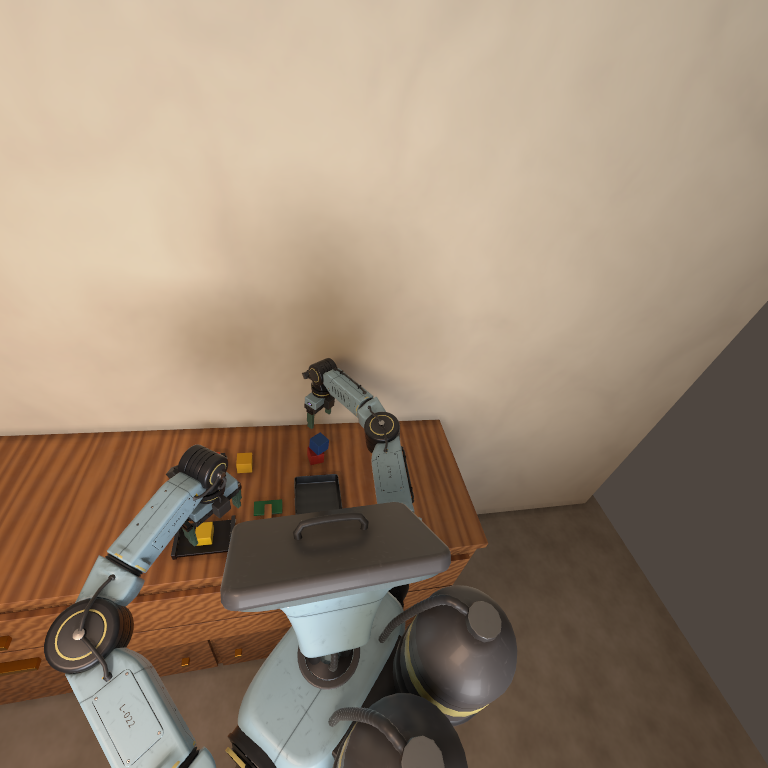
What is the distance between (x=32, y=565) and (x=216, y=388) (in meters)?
0.68

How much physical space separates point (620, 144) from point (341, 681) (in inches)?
55.32

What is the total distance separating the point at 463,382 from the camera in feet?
5.31

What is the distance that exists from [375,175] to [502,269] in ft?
1.67

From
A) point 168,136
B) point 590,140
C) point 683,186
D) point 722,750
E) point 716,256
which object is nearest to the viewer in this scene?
point 168,136

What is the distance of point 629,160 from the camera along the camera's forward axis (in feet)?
3.70

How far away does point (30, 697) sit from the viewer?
1.47 meters

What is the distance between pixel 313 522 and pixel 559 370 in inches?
56.13

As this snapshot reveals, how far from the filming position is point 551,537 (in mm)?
2414

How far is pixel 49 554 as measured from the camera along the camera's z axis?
1110 mm

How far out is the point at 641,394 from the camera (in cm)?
192.1

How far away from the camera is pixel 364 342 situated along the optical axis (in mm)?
1384

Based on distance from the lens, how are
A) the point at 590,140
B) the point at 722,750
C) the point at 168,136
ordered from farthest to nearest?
1. the point at 722,750
2. the point at 590,140
3. the point at 168,136

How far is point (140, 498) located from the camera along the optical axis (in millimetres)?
1270

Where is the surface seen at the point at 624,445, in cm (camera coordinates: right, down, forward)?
(133.4, 34.1, 222.4)

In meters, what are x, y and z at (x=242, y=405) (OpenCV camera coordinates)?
(-0.519, 0.079, 1.472)

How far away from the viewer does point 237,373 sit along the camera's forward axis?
136.8 centimetres

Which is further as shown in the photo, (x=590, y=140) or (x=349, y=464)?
(x=349, y=464)

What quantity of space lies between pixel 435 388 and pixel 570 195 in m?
0.80

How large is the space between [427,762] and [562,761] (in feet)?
6.09

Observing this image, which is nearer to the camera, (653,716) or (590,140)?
(590,140)

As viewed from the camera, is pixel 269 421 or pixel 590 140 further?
pixel 269 421

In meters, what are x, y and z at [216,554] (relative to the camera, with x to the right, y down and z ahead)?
(-0.493, 0.502, 1.182)
